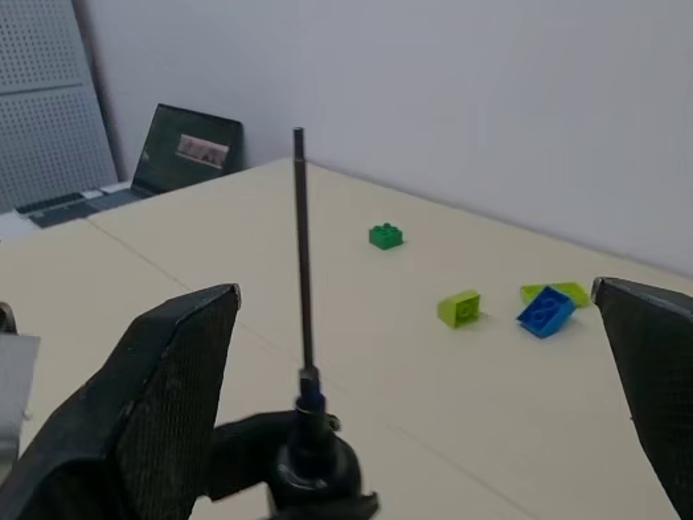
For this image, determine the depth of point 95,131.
Approximately 162.5 cm.
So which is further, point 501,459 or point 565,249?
Point 565,249.
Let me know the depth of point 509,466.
Approximately 35.3 cm.
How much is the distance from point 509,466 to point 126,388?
Approximately 34.4 cm.
